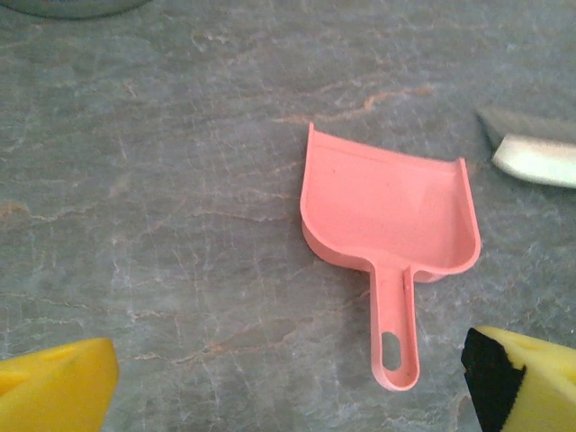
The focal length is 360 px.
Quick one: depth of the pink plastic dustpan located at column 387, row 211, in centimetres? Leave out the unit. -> 29.4
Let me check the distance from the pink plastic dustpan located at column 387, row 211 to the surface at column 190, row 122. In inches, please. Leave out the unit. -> 7.3
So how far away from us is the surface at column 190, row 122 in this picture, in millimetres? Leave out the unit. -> 311
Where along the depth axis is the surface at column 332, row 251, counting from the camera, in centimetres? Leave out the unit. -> 24.2
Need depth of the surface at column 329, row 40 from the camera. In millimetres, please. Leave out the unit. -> 383
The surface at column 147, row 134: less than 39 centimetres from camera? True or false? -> true
